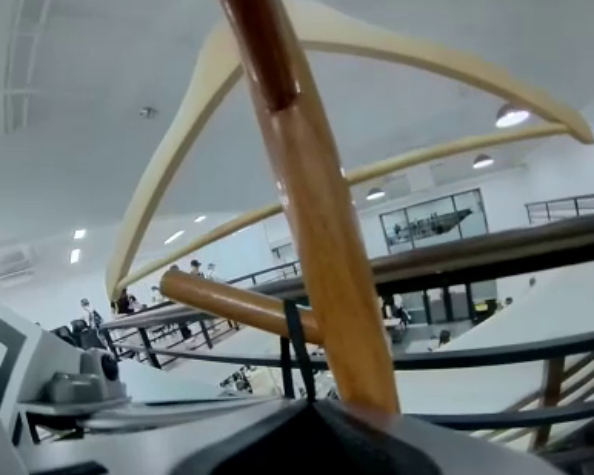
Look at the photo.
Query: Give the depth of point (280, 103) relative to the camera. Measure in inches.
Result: 4 inches.
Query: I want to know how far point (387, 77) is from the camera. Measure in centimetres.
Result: 318 centimetres.
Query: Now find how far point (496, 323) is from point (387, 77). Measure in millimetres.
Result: 3636 millimetres.
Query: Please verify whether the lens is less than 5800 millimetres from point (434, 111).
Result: Yes.
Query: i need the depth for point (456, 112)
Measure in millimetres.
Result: 3847 millimetres.
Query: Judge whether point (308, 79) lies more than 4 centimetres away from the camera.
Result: Yes.
